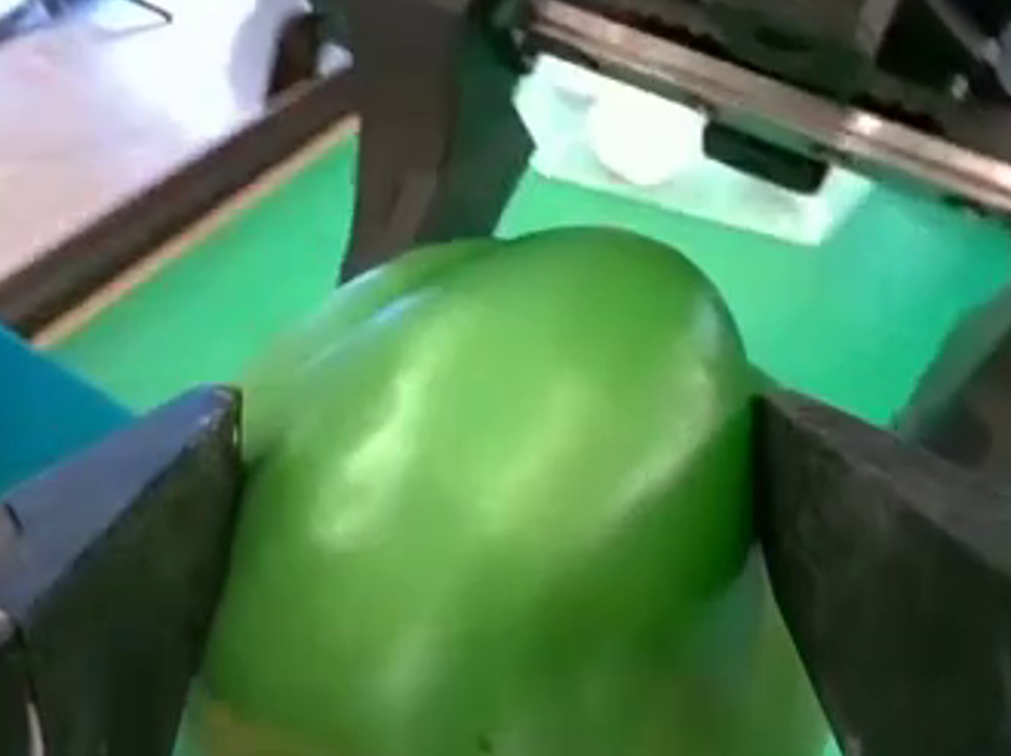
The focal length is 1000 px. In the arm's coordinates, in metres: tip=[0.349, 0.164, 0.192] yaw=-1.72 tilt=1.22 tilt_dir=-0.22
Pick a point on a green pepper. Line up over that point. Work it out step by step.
Green pepper: pixel (502, 631)
Going straight down, the gripper lands at: (502, 429)
Offset right in the image ≈ -0.003 m
Offset up in the image ≈ -0.027 m
Image right, in the arm's axes = (cos(yaw), sin(yaw)) = (cos(-1.72), sin(-1.72)) = (-0.149, -0.989)
Image up, in the arm's axes = (-sin(yaw), cos(yaw)) = (0.989, -0.149)
Move = offset right × image right + offset up × image up = -0.003 × (-0.149, -0.989) + (-0.027) × (0.989, -0.149) = (-0.026, 0.007) m
New position = tip + move = (0.349, 0.164) + (-0.026, 0.007) = (0.323, 0.171) m
Distance to move = √((-0.026)² + 0.007²) = 0.027 m
Lined up before the move (within 0.02 m)? 0.027 ≥ 0.02, so no
